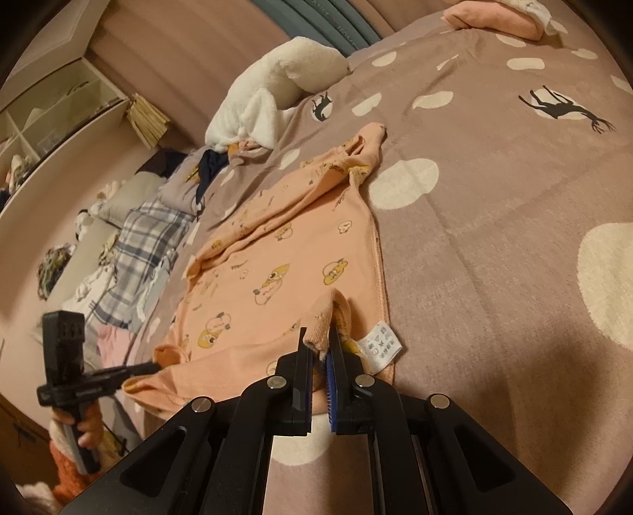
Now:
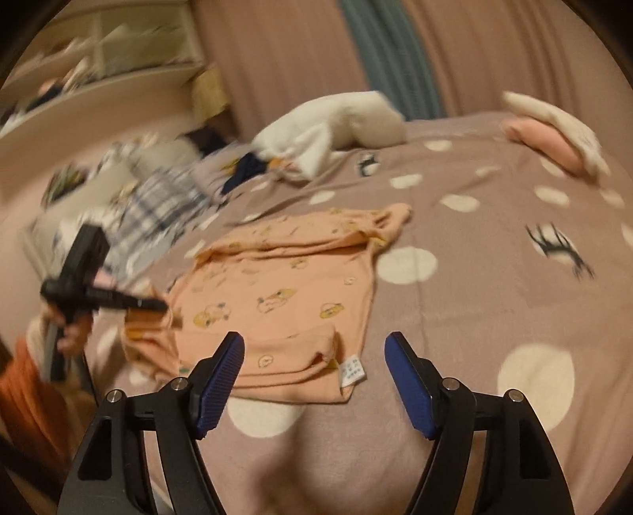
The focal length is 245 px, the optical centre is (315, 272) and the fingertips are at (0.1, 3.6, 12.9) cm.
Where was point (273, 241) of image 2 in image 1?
[251, 222]
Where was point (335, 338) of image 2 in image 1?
[341, 309]
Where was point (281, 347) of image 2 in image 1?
[283, 347]
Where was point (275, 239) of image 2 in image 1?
[253, 218]
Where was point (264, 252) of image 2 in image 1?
[246, 238]
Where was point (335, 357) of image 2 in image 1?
[350, 336]
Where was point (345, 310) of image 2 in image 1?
[350, 265]
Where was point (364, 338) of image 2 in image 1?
[385, 293]
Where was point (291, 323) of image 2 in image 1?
[294, 305]
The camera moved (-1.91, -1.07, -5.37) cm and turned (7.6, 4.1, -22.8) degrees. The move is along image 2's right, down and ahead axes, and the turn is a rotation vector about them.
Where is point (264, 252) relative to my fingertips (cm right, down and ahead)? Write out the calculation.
Same point in image 1: (246, 238)
Lens distortion: small
Without the rotation = (246, 238) rotated by (-7.6, -4.1, 22.8) degrees = (241, 242)
Shift in x = 241 − 264 = -23 px
Pixels from centre = 241 − 315 = -74 px
Depth = (focal length × move right − pixels from centre × move ahead) / shift = (245 × (-1.91) − (-74) × (-5.37)) / (-23) = (-467.95 − 397.38) / (-23) = -865.33 / (-23) = 37.6 cm
Right of the camera ≈ -8.1 cm
Down from the camera ≈ -3.1 cm
From the fingertips = (right, down, depth) − fingertips = (-8.1, -3.1, 37.6) − (0.1, 3.6, 12.9) = (-8.2, -6.7, 24.7) cm
Between the fingers? no
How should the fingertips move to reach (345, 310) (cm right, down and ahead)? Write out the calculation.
Same point in image 1: (350, 265)
Lens distortion: small
Without the rotation = (350, 265) rotated by (-7.6, -4.1, 22.8) degrees = (326, 307)
Shift in x = 326 − 345 = -19 px
Pixels from centre = 326 − 315 = 11 px
Depth = (focal length × move right − pixels from centre × move ahead) / shift = (245 × (-1.91) − 11 × (-5.37)) / (-19) = (-467.95 − (-59.07)) / (-19) = -408.88 / (-19) = 21.5 cm
Right of the camera = (x − centre x) × depth / focal length = (345 − 315) × 21.5 / 245 = 2.6 cm
Down from the camera = (y − centre y) × depth / focal length = (310 − 272) × 21.5 / 245 = 3.3 cm
From the fingertips = (right, down, depth) − fingertips = (2.6, 3.3, 21.5) − (0.1, 3.6, 12.9) = (2.5, -0.3, 8.6) cm
Between the fingers? no
